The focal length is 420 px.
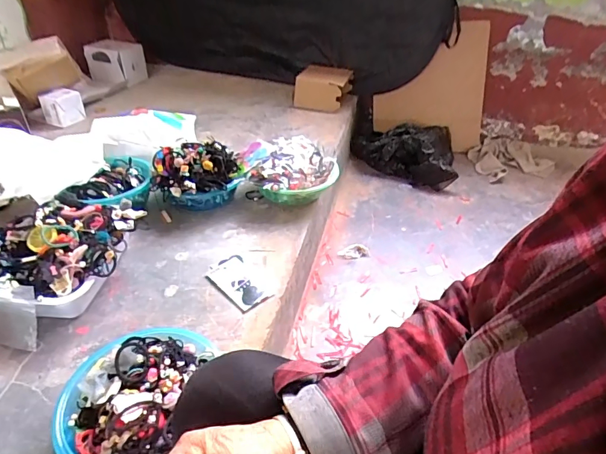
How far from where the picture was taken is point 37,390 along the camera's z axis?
662mm

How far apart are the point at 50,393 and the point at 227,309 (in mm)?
304

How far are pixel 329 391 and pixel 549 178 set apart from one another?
5.336 ft

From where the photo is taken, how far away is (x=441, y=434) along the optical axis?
236 mm

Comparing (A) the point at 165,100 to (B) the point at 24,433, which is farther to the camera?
(A) the point at 165,100

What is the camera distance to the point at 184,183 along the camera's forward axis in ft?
3.214

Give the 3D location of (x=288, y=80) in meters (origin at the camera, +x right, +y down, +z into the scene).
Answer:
(-0.060, -0.615, 1.787)

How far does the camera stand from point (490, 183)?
1574 millimetres

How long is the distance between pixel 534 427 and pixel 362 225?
3.922 ft

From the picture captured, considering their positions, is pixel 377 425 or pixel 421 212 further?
pixel 421 212

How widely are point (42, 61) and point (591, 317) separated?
1733mm

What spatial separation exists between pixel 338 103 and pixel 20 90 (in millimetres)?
1119

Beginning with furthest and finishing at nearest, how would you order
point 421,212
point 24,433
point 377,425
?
point 421,212
point 24,433
point 377,425

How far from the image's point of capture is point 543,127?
1829 millimetres

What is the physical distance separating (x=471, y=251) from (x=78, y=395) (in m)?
1.070

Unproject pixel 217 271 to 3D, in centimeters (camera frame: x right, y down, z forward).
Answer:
(-17.5, 9.1, 87.3)

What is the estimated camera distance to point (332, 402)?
0.310m

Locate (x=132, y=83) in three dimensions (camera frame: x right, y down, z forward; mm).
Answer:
(-731, -614, 1824)

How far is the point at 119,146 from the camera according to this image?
1137 millimetres

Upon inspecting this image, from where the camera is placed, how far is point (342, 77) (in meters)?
1.690

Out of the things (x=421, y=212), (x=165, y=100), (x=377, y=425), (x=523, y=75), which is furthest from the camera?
(x=165, y=100)

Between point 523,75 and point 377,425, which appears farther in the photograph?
point 523,75

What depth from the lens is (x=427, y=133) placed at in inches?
62.31
